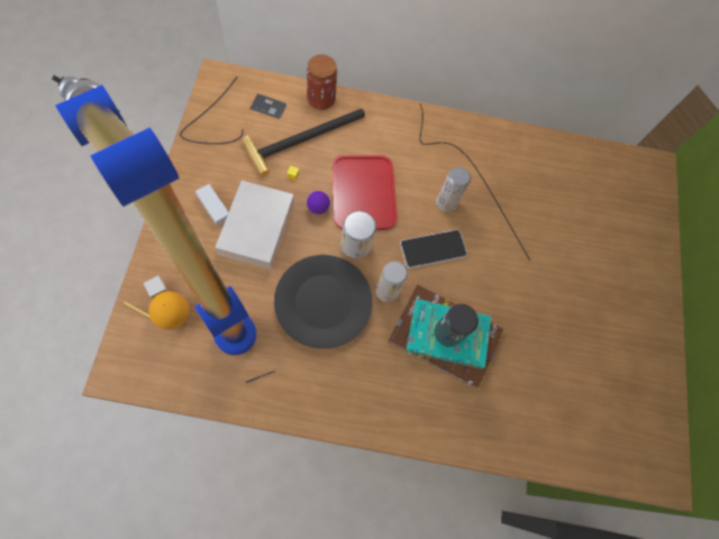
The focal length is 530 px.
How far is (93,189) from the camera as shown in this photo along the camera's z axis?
2271 millimetres

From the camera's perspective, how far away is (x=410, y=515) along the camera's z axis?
1927 millimetres

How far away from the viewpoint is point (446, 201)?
4.166 ft

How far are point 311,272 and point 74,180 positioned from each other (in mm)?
1584

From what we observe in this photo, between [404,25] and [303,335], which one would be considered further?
[404,25]

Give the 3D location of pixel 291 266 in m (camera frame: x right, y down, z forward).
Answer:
(-0.157, -0.006, 1.219)

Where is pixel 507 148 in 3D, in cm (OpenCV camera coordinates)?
(39.2, -32.0, 140.1)

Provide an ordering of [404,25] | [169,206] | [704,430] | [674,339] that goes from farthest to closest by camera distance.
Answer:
[404,25] > [674,339] > [704,430] > [169,206]

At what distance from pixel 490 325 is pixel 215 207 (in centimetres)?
69.6

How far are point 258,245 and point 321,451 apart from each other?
1078mm

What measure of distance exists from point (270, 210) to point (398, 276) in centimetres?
35.0

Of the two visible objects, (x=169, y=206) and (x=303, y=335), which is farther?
(x=303, y=335)

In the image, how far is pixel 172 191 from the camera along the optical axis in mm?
678

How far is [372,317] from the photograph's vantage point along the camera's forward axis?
3.965 feet

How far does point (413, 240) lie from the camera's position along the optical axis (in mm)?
1275

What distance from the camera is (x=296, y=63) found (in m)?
1.638

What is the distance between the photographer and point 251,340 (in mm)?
1132

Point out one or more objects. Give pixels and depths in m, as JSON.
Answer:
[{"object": "phone", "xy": [433, 248], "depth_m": 1.272}, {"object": "tray", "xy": [364, 189], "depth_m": 1.319}, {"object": "box", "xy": [255, 225], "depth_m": 1.214}, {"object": "ball", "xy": [318, 202], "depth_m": 1.239}]
